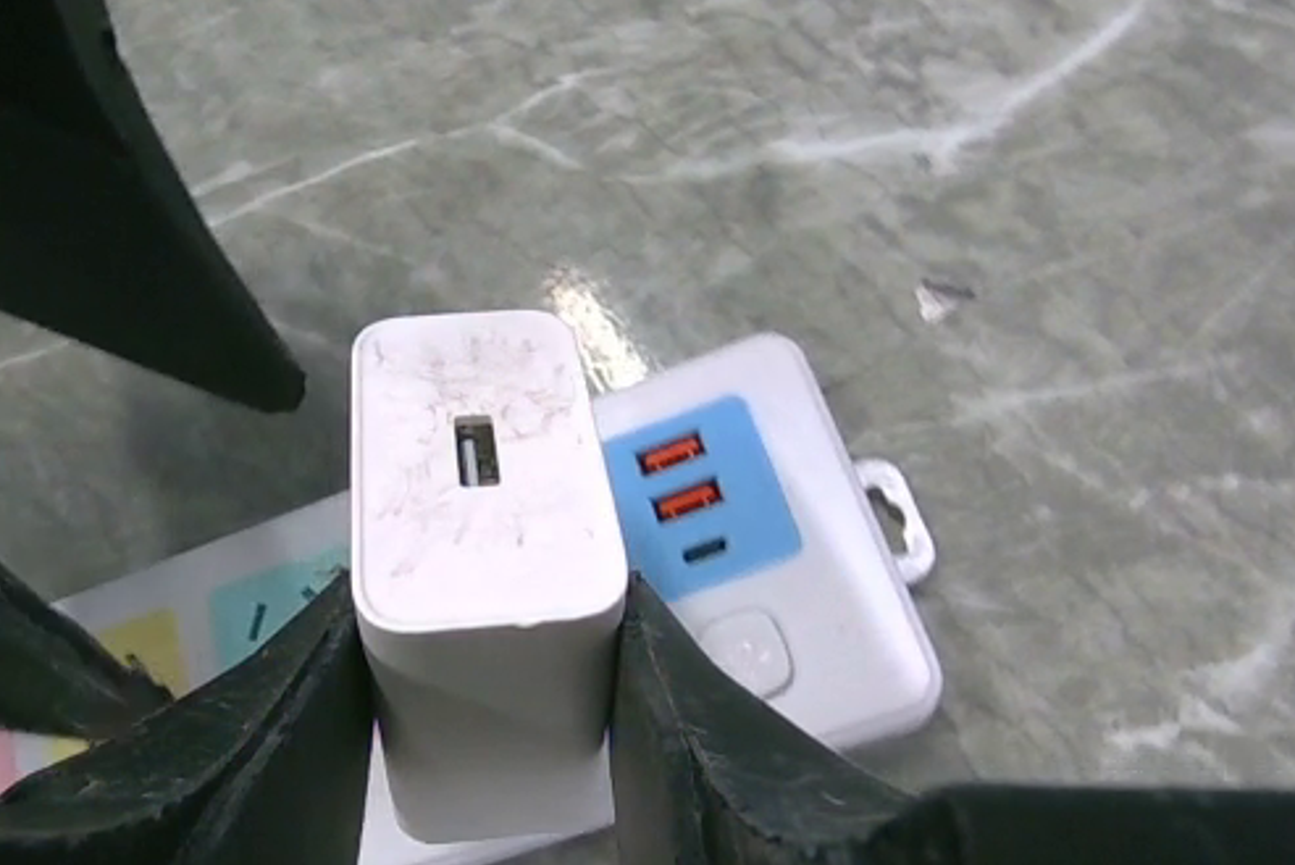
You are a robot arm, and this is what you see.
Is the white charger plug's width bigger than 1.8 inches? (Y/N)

N

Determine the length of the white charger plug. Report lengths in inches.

about 3.1 inches

